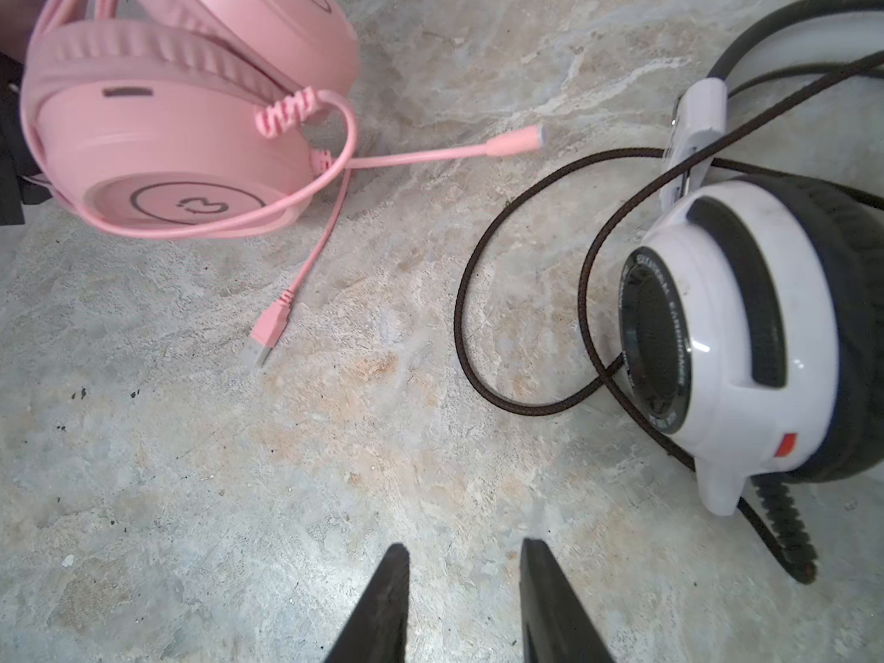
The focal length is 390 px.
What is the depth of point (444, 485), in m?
0.208
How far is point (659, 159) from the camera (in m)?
0.221
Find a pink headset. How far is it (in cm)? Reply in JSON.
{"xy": [166, 107], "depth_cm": 15.7}
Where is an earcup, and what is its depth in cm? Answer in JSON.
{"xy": [874, 289], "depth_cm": 9.6}
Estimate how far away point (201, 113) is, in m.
0.163
